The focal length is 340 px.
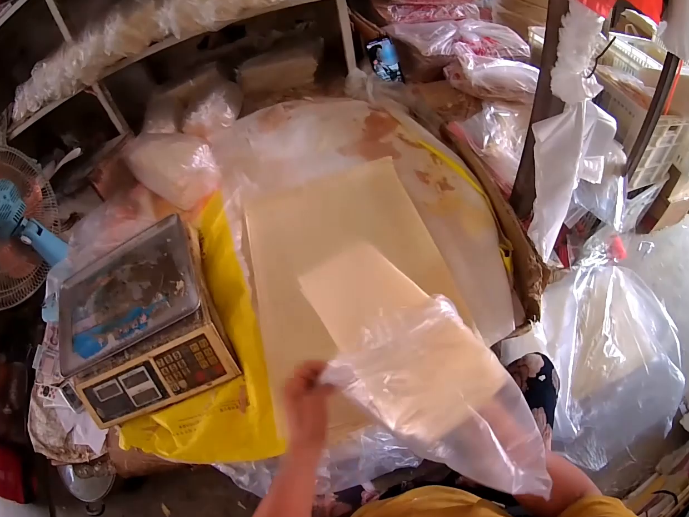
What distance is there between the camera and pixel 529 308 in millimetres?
561

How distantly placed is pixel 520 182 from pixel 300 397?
500mm

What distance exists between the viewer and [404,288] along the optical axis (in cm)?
38.3

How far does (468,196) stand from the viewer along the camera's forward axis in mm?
653

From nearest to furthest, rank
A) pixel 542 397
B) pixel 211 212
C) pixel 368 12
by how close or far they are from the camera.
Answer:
pixel 542 397
pixel 211 212
pixel 368 12

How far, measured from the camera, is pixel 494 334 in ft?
1.623

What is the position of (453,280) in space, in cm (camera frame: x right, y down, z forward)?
(17.5, 3.6, 53.1)

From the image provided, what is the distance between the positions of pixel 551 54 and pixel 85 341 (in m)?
0.847

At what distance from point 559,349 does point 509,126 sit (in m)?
0.513

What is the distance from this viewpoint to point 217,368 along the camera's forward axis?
50.0 cm

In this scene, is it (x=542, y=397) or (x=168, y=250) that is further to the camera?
(x=168, y=250)

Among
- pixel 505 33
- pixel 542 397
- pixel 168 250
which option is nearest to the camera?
pixel 542 397

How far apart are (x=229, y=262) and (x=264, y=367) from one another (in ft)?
0.709

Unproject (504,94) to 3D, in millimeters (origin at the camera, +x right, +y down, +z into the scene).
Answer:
(377, -382, 671)

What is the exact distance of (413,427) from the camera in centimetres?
29.5

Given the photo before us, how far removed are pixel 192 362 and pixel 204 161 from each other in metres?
0.437

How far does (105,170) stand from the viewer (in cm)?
71.9

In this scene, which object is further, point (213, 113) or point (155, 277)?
point (213, 113)

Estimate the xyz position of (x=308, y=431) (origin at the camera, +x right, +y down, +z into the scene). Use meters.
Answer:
(-0.042, 0.205, 0.367)

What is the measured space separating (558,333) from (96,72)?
1.342 m

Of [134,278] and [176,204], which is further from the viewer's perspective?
[176,204]

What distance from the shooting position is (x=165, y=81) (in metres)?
1.118

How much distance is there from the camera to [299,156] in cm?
76.3
